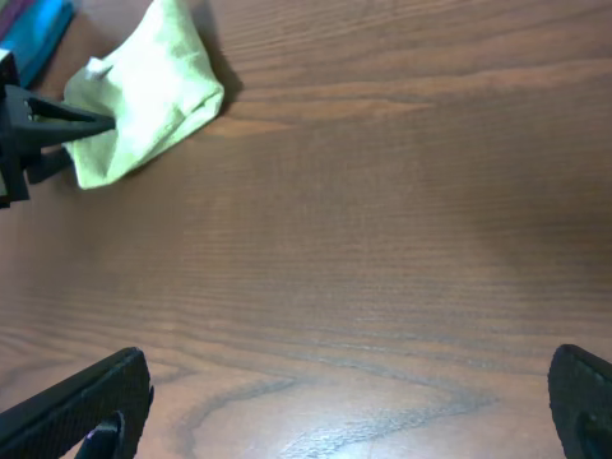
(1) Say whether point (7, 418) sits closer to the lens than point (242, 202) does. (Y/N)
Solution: Y.
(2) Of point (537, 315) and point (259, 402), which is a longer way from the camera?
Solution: Point (259, 402).
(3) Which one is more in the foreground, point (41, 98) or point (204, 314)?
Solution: Point (204, 314).
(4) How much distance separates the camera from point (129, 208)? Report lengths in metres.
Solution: 0.370m.
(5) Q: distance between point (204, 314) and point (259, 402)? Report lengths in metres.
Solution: 0.075m.
